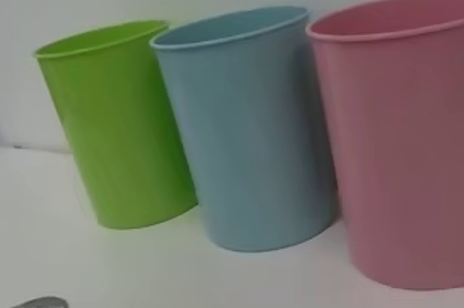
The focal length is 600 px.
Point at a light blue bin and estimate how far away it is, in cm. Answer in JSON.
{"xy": [249, 118], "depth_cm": 56.8}
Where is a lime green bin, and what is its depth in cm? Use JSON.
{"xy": [112, 101], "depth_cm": 66.9}
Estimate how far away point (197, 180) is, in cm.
63.7
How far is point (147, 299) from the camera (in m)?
0.588
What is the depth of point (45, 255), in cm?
72.1
